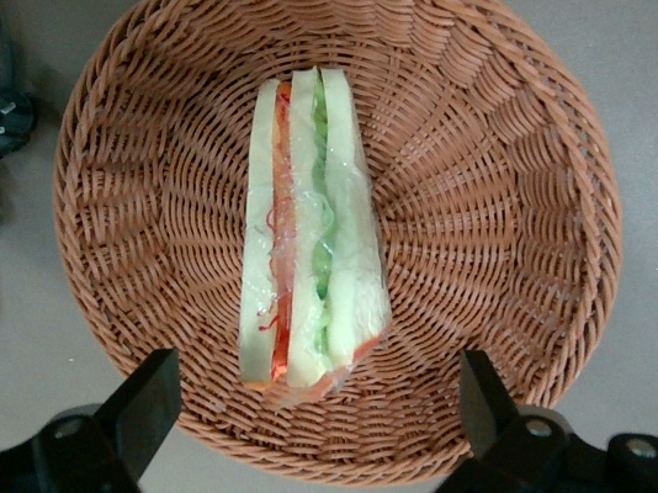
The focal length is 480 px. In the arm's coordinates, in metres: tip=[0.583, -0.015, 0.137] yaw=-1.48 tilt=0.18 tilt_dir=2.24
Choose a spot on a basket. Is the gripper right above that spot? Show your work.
Basket: at (497, 203)
Going straight down, the gripper lands at: (334, 329)
Offset right in the image ~ 0.070 m
Offset up in the image ~ 0.024 m
Image right, in the arm's axes = (cos(yaw), sin(yaw)) = (cos(-1.48), sin(-1.48)) = (0.091, -0.996)
Image up, in the arm's axes = (-sin(yaw), cos(yaw)) = (0.996, 0.091)
Move = offset right * image right + offset up * image up = 0.070 * (0.091, -0.996) + 0.024 * (0.996, 0.091) = (0.030, -0.068) m
New position = tip + move = (0.583, -0.015) + (0.030, -0.068) = (0.613, -0.083) m
Distance to move = sqrt(0.030**2 + (-0.068)**2) = 0.074 m
Lined up (within 0.02 m)? 0.074 >= 0.02, so no
